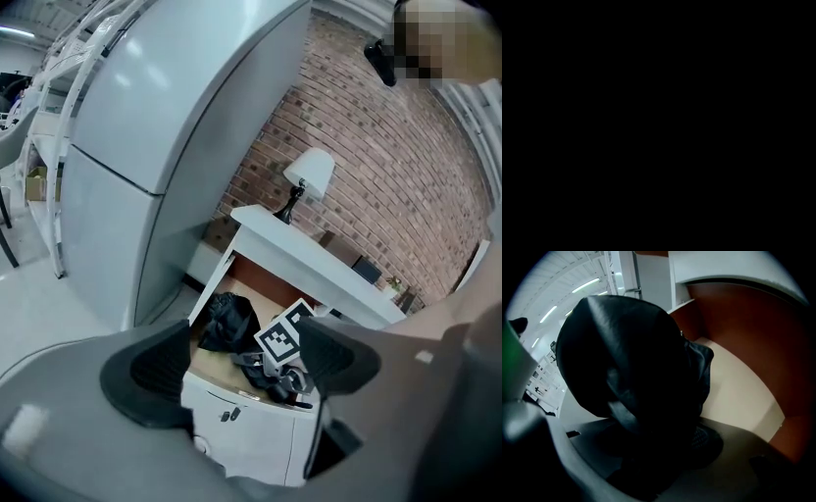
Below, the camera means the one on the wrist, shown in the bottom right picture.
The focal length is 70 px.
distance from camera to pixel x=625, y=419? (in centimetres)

7.3 cm.

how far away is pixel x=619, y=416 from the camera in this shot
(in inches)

2.9 in.

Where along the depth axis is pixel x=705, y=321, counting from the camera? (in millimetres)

121 mm.

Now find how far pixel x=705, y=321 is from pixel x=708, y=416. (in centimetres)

18.4 cm.

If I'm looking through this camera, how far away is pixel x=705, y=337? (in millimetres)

159 mm.

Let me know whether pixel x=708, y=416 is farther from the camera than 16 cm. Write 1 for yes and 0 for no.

0

